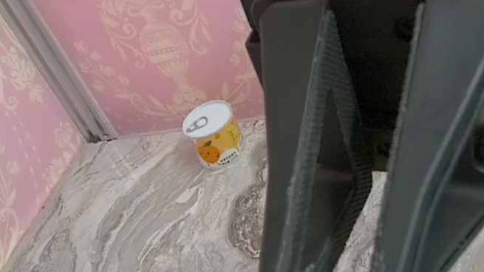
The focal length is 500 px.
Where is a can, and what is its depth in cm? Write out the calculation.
Position in the image: (212, 126)
Endpoints: (198, 106), (233, 160)
Apparent size = √((233 - 198)² + (160 - 106)²) = 64 px
Real size ≈ 8.7 cm
Depth = focal length · real size / apparent size = 500 · 8.7 / 64 = 68.0 cm
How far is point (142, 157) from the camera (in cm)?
80.2
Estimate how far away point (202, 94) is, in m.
0.857
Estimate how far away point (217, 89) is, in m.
0.846
